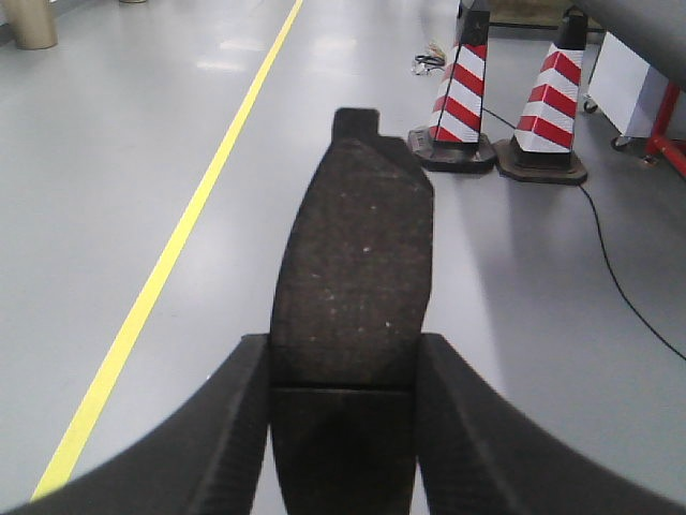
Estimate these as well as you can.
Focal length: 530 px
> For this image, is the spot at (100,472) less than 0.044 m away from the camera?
Nope.
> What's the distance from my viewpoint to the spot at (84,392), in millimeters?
Roughly 1282 mm.
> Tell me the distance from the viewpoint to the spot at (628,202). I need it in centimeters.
Roughly 211.6 cm.
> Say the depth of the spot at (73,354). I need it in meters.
Roughly 1.373 m.
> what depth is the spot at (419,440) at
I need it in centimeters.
Roughly 11.5 cm.
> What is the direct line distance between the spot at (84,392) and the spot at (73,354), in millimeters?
Roughly 136 mm.
